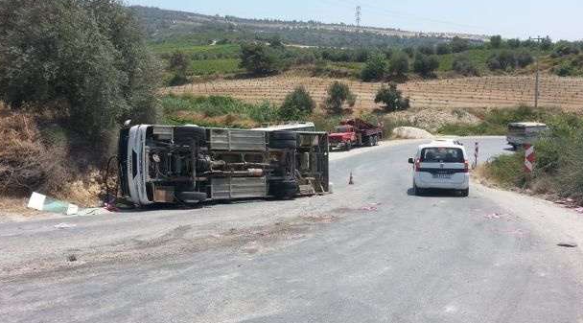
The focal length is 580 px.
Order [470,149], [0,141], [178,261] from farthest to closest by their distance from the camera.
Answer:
[470,149] → [0,141] → [178,261]

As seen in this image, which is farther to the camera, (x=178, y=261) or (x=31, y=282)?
(x=178, y=261)

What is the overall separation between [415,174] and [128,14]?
471 inches

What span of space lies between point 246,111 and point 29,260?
177 ft

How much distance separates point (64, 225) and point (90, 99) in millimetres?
6525

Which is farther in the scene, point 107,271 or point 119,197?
point 119,197

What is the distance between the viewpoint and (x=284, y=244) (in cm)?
995

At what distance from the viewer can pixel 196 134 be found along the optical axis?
15.5m

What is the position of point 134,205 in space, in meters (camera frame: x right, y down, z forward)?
(-4.34, 1.22, 15.95)

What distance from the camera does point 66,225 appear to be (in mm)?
12117

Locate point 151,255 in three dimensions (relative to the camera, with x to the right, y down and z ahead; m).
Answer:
(-2.20, 1.47, 9.01)

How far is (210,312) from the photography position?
6.18 meters

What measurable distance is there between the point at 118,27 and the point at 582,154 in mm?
16005

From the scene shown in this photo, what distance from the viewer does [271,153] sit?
59.0 feet

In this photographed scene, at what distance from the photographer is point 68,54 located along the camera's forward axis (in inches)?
672

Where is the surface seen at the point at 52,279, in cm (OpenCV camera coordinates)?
(-308, 152, 742)

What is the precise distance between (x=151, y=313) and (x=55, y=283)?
186 cm

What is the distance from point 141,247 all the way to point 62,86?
32.4 ft

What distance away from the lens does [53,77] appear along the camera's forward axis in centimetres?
1716

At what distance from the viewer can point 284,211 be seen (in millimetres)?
14742

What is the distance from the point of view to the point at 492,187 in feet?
76.5

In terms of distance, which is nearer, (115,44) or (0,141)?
(0,141)

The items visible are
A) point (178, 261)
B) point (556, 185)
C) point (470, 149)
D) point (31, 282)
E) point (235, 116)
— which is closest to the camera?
point (31, 282)
